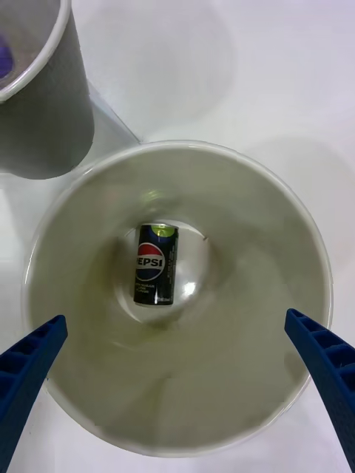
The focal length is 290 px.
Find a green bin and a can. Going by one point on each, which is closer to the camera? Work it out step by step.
Green bin: at (245, 215), depth ≈ 27.2 cm
Can: at (155, 265), depth ≈ 35.7 cm
Compare the depths: 27.2 < 35.7
Closer: green bin
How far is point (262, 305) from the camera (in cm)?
28.0
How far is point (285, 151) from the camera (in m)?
0.452
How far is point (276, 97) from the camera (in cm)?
45.4
